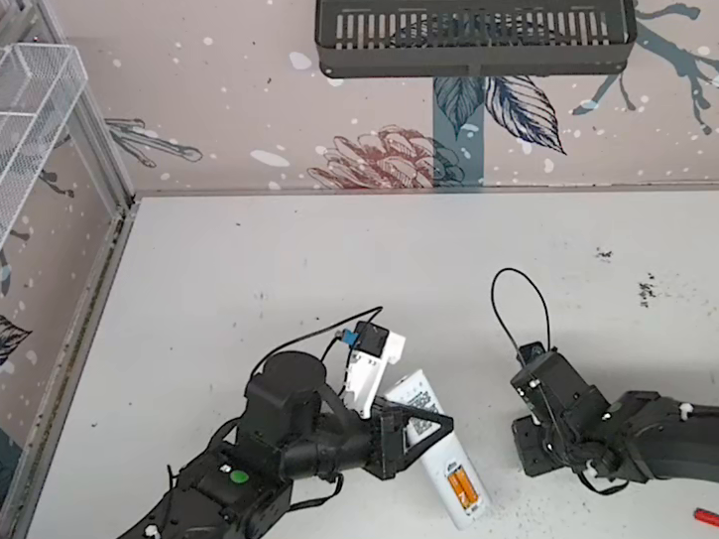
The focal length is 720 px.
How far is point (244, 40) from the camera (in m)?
1.092
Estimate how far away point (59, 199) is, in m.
1.136
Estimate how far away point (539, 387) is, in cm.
75.4
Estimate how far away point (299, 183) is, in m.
1.293
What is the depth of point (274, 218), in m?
1.231
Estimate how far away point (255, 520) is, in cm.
59.9
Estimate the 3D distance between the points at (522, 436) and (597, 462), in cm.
17.2
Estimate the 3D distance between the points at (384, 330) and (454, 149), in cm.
57.6
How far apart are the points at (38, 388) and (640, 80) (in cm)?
102.4
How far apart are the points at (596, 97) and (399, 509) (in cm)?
70.5
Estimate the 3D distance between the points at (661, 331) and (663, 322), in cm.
1.4
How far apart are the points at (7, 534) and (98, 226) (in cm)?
52.8
